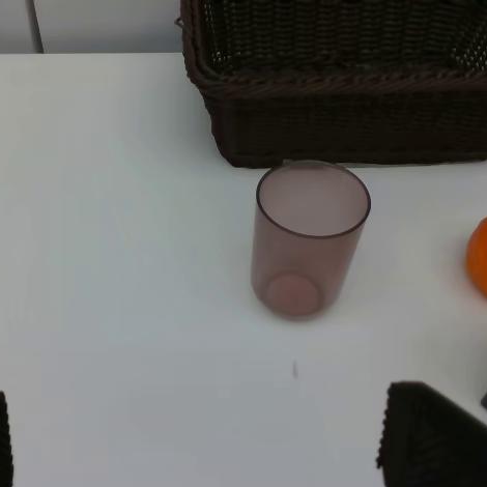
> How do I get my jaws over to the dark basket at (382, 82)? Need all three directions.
You'd move 144 mm to the right, 10 mm up and 361 mm forward.
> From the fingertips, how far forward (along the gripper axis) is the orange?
The orange: 296 mm.
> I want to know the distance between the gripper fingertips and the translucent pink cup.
The fingertips are 301 mm from the translucent pink cup.
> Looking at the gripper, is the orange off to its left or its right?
The orange? right.
